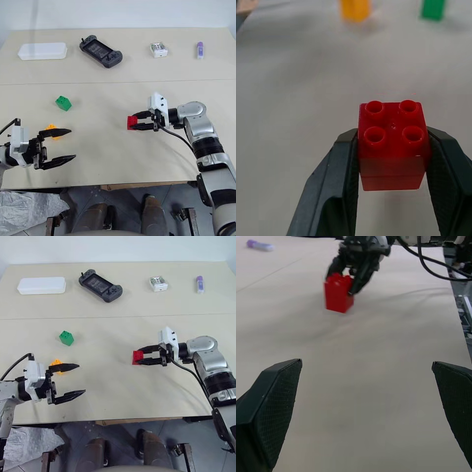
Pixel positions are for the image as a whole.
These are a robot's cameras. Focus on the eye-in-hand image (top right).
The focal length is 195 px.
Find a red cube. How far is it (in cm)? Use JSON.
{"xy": [393, 144], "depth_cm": 8.0}
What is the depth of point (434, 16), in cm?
27.9
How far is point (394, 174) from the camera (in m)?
0.087
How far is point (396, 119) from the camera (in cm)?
8.7
